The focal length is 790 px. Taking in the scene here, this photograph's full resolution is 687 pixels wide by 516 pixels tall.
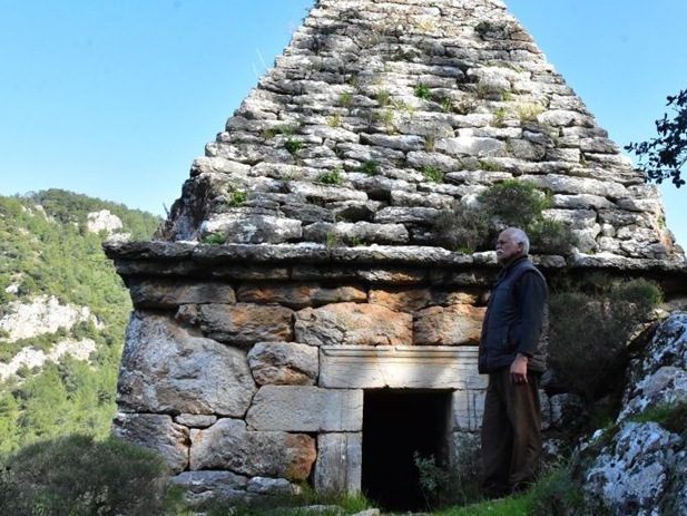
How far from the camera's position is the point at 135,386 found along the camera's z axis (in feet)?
16.6

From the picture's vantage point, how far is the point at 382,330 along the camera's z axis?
17.3 feet

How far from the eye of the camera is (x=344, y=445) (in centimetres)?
505

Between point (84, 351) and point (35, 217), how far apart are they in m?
9.25

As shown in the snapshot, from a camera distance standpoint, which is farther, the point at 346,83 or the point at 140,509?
the point at 346,83

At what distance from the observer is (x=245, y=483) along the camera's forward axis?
489cm

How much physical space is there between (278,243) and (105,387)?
94.5 ft

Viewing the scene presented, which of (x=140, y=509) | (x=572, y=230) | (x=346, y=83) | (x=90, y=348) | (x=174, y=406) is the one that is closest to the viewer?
(x=140, y=509)

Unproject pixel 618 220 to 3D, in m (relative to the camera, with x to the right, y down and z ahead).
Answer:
(2.13, -0.29, 6.16)

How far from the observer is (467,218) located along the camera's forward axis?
18.5 ft

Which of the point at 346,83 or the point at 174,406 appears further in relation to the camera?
the point at 346,83

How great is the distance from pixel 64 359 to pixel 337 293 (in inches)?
1214

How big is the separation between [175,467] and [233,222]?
1.72 m

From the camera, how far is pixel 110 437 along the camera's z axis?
471 cm

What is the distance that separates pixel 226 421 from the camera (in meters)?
4.99

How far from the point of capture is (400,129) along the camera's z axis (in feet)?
21.9

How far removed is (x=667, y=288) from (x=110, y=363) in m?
32.6

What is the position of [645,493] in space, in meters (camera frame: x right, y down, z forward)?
(1.09, 0.85, 2.87)

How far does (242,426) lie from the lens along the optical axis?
4987mm

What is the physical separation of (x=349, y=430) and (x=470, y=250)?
1.48 m

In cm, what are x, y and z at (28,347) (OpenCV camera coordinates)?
(-1303, 368, 3260)

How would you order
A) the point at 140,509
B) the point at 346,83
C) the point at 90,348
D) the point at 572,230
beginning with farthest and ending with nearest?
the point at 90,348 → the point at 346,83 → the point at 572,230 → the point at 140,509
